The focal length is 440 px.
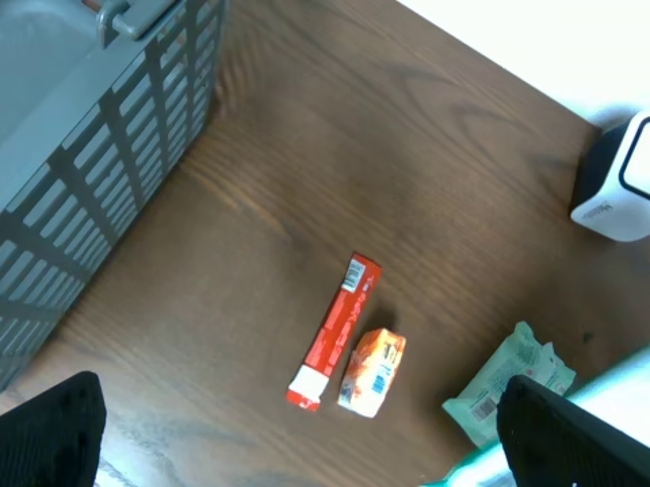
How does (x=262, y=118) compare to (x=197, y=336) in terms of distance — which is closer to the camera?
(x=197, y=336)

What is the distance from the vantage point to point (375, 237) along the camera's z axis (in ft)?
1.545

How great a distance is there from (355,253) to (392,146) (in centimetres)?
13.6

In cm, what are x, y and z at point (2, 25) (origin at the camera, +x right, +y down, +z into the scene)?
(-32.3, -21.9, 42.1)

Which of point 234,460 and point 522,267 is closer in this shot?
point 234,460

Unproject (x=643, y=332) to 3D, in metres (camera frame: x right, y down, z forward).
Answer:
(0.367, 0.102, 0.518)

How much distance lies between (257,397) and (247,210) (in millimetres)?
182

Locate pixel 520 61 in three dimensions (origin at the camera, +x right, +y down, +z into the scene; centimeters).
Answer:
(24.3, -22.7, 55.6)

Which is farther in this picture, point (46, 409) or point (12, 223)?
point (12, 223)

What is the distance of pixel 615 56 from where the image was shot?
49.4cm

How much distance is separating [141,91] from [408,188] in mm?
322

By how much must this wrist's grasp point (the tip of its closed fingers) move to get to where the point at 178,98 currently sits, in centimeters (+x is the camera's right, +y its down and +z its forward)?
(-9.7, -13.5, 20.4)

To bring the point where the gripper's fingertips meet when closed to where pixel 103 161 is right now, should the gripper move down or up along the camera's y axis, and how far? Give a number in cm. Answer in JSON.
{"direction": "up", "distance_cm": 8.1}

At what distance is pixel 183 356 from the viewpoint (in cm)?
39.7

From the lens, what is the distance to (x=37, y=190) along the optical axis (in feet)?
0.645

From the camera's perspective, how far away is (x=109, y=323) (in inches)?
15.30

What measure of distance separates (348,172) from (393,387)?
0.749 feet

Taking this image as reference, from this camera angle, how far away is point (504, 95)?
0.562 metres

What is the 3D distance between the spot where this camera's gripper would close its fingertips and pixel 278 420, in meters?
0.335

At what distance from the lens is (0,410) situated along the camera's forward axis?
35.2 cm

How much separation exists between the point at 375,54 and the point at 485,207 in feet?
0.737

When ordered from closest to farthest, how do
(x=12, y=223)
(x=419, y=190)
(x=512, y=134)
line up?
(x=12, y=223) < (x=419, y=190) < (x=512, y=134)

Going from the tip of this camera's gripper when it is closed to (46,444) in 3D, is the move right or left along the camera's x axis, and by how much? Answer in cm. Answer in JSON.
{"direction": "left", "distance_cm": 4.3}

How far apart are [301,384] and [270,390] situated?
29mm

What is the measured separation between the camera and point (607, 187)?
1.587 ft

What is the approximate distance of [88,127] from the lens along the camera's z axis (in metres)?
0.209

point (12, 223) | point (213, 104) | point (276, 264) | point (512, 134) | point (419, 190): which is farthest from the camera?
point (512, 134)
